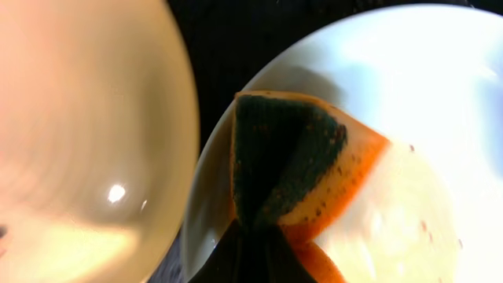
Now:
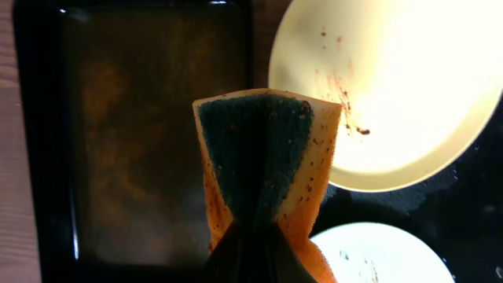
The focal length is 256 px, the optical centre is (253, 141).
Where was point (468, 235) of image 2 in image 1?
out of view
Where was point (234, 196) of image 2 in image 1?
on the gripper
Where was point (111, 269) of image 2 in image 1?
out of view
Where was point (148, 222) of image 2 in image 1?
out of view
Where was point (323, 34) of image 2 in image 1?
out of view
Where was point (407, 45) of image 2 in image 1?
out of view
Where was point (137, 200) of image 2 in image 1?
out of view
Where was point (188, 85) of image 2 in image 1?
out of view
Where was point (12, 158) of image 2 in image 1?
out of view
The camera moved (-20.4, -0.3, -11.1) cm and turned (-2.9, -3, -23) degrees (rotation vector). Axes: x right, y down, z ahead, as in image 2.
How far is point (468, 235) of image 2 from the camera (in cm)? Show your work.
In image 1: out of view, so can't triangulate
Estimated depth ≈ 23.5 cm
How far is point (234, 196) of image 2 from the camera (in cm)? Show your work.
In image 1: it moves with the camera, so can't triangulate
Estimated depth ≈ 8.2 cm
